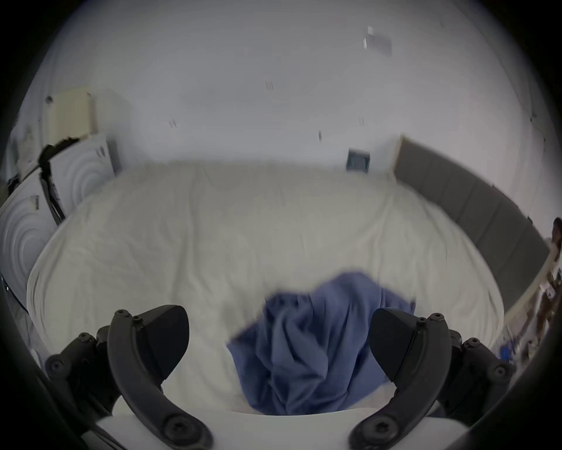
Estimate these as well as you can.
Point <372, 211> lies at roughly 22.0 inches from the camera.
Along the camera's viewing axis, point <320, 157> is 40.3 inches out.
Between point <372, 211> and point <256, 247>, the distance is 17.5 inches.
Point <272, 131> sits 35.9 inches from the camera.
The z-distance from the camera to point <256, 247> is 15.0 inches.
